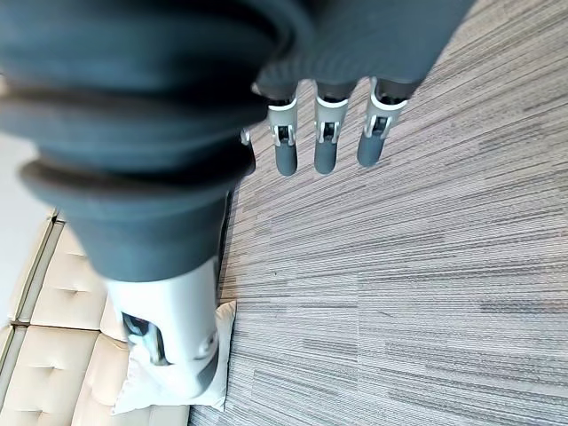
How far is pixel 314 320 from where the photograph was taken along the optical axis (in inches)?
35.90

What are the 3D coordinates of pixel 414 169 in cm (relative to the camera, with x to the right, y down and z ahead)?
(40.2, -16.4, 78.9)

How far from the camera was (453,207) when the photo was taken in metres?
0.69

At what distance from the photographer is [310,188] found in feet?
3.59

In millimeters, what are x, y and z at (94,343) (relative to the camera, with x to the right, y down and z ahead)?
(-951, 621, 1520)

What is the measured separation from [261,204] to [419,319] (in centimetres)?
82.7

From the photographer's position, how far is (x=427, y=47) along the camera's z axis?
0.206ft

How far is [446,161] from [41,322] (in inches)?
77.12

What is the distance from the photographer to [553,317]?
0.51 metres

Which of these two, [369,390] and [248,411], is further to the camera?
[248,411]

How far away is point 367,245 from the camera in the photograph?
2.755ft

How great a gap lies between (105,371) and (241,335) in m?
0.58

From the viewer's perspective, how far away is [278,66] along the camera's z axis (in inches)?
2.55

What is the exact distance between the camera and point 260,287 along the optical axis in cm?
116.0

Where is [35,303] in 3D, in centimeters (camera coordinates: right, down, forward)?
(-127.6, 40.4, 152.6)

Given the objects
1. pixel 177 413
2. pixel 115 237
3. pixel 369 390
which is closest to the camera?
pixel 115 237

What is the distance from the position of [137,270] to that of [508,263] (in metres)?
0.74

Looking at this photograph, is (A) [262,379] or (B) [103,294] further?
(B) [103,294]

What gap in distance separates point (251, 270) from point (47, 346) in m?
1.17

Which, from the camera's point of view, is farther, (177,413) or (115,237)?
(177,413)

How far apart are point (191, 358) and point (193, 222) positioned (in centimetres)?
4.7

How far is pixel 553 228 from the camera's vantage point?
0.55 m

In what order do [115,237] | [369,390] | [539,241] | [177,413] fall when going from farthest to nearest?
[177,413] > [369,390] > [539,241] > [115,237]
